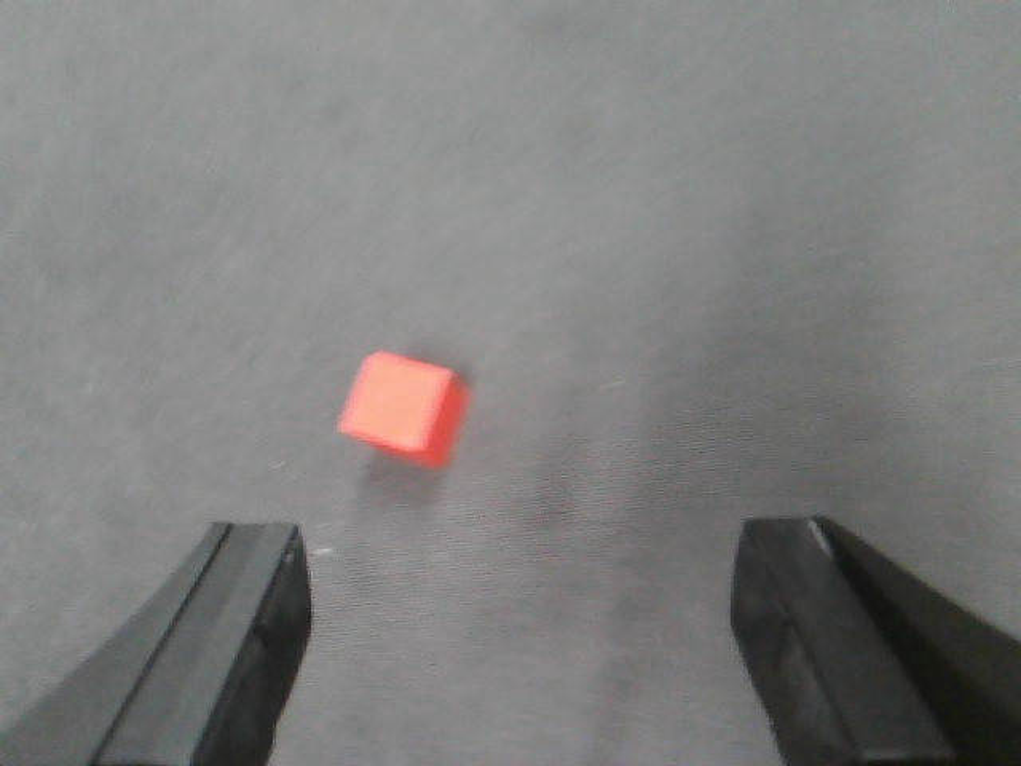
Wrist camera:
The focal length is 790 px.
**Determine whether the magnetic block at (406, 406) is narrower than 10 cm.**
yes

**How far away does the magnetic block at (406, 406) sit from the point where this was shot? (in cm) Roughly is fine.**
32

